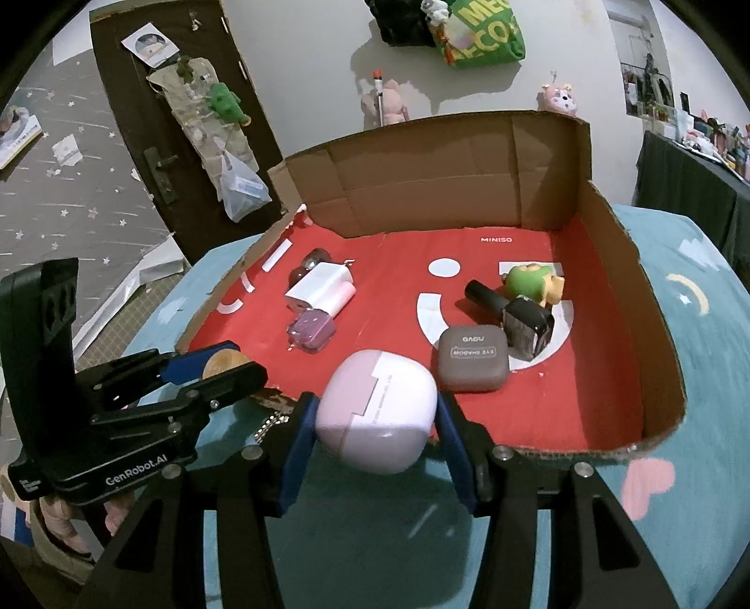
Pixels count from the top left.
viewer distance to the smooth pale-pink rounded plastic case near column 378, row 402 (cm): 10.3
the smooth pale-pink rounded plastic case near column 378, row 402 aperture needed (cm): 4.5
